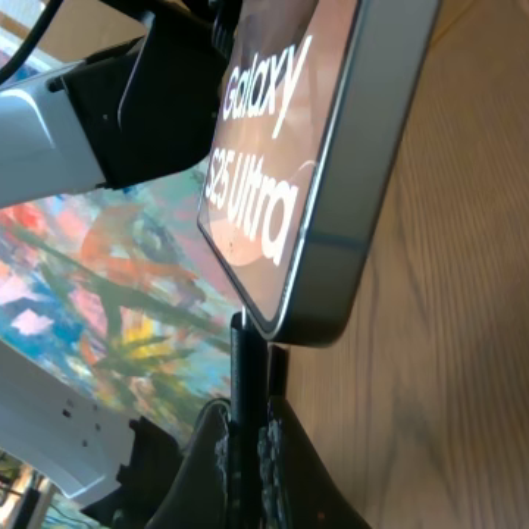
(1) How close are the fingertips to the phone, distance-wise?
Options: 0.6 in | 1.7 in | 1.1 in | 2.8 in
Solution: 2.8 in
